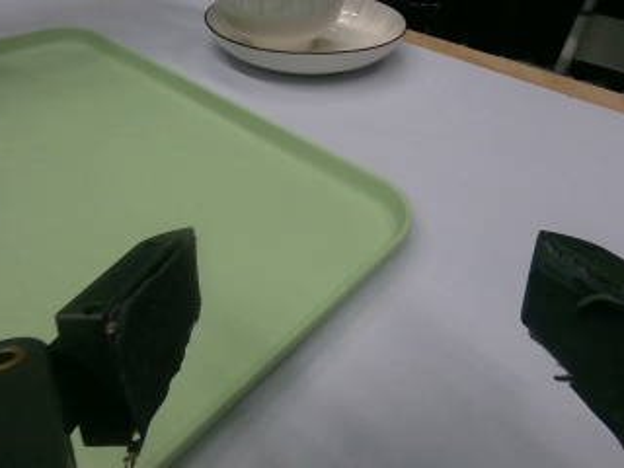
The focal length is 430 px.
What depth would a depth sensor at the camera report for the surface at (297, 195)? Reply in plain English. -> The camera sees the surface at (297, 195) at a depth of 243 mm.
What depth would a depth sensor at the camera report for the surface at (494, 59)? Reply in plain English. -> The camera sees the surface at (494, 59) at a depth of 465 mm.
What depth would a depth sensor at the camera report for the surface at (248, 262)? Reply in plain English. -> The camera sees the surface at (248, 262) at a depth of 207 mm.
What depth would a depth sensor at the camera report for the surface at (53, 156)? Reply in plain English. -> The camera sees the surface at (53, 156) at a depth of 263 mm.
